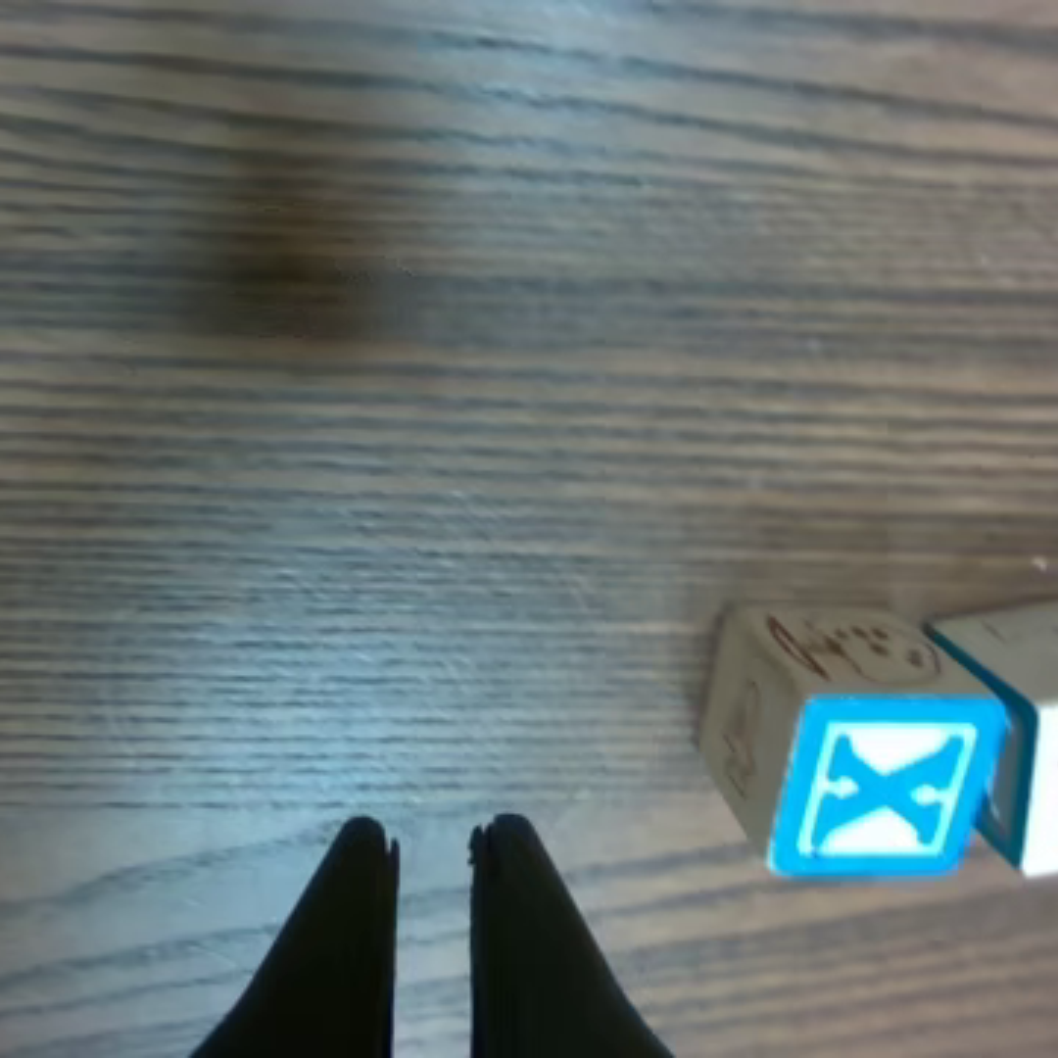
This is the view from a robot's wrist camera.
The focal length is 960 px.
How far back from the lens is the block at column 850, row 733?
(a) 0.085 m
(b) 0.130 m
b
Set the gripper width for the block at column 850, row 733: how wide is it?
(a) 0.044 m
(b) 0.076 m
(c) 0.233 m
(d) 0.133 m
a
